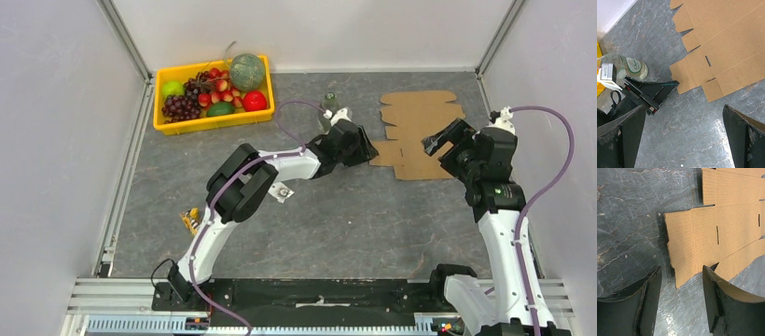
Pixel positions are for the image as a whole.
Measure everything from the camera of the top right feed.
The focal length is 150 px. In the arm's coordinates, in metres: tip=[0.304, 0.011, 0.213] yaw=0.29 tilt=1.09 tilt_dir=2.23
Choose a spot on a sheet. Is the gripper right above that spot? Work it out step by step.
Sheet: pixel (743, 45)
Going straight down, the gripper lands at: (736, 106)
Gap right in the image ≈ 0.020 m
Gap up in the image ≈ 0.128 m
Image right, in the arm's axes = (cos(yaw), sin(yaw)) = (cos(0.29), sin(0.29)) = (0.958, 0.286)
Image up, in the arm's axes = (-sin(yaw), cos(yaw)) = (-0.286, 0.958)
Move = gap right · image right + gap up · image up = 0.020 · (0.958, 0.286) + 0.128 · (-0.286, 0.958) = (-0.017, 0.128) m
New position = tip + move = (0.304, 0.011) + (-0.017, 0.128) = (0.287, 0.139) m
Distance to move = √((-0.017)² + 0.128²) = 0.129 m
Lined up (within 0.02 m)? 0.129 ≥ 0.02, so no
